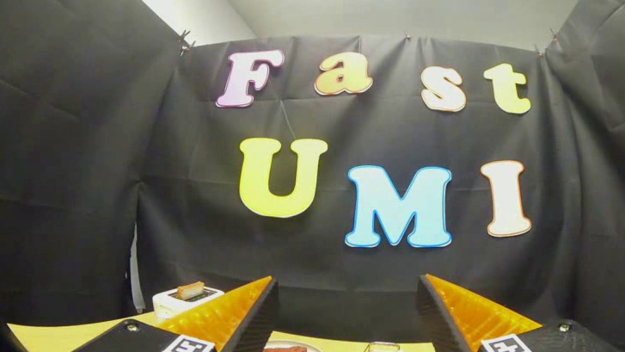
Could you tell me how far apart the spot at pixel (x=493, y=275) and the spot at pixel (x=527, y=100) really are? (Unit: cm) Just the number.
72.9

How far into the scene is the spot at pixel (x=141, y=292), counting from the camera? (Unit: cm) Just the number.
104.4

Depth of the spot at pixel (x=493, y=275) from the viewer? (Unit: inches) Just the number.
26.1

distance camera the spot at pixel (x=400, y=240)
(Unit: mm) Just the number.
785

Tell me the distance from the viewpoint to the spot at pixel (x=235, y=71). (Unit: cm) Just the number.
120.1

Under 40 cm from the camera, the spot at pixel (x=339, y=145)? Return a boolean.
false

